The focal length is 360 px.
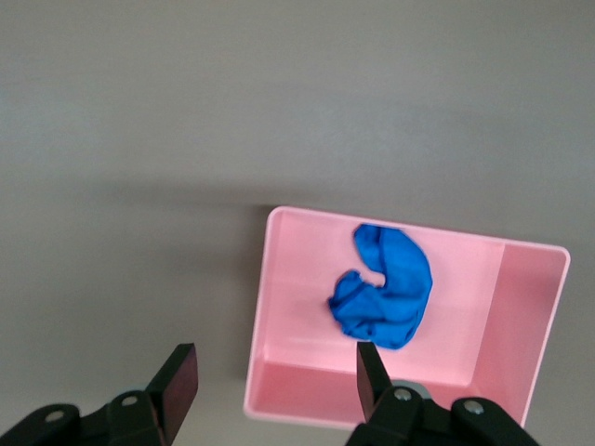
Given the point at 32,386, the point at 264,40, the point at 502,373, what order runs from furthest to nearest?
the point at 32,386, the point at 502,373, the point at 264,40

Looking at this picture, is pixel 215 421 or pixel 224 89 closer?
pixel 224 89

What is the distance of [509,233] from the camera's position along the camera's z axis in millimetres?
475

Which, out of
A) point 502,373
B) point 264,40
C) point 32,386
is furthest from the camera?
point 32,386

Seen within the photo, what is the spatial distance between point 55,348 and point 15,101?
331 mm

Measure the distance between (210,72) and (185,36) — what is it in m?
0.050

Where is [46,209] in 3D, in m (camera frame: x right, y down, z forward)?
(-0.329, -0.019, 0.463)

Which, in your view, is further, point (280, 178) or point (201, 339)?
point (201, 339)

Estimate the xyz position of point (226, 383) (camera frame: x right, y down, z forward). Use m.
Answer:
(-0.105, 0.227, 0.511)

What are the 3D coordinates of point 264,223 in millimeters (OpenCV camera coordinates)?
(-46, -1, 470)

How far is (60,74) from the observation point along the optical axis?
434mm

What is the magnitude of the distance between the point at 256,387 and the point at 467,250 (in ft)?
1.072

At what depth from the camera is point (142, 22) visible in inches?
16.71

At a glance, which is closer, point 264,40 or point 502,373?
point 264,40

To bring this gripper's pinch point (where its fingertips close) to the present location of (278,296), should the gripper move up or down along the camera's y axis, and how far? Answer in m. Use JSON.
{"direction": "down", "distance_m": 0.038}

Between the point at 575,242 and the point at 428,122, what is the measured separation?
261 mm

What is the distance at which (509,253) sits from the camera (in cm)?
47.1

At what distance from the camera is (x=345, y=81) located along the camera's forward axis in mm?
439

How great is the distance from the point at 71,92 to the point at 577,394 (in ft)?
2.632

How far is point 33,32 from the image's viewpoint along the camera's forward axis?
0.426m

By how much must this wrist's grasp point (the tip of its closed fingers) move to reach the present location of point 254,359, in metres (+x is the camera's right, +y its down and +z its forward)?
(-0.040, 0.092, 0.240)

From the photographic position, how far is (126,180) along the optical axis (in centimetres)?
45.8

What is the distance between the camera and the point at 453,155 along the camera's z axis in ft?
1.495

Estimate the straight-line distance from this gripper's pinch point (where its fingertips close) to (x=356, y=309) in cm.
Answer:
31.3

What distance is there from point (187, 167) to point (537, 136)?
0.446 metres

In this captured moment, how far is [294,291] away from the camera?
1.596 ft

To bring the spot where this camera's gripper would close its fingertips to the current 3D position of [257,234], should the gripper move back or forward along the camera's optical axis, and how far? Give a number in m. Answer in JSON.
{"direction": "forward", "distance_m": 0.308}
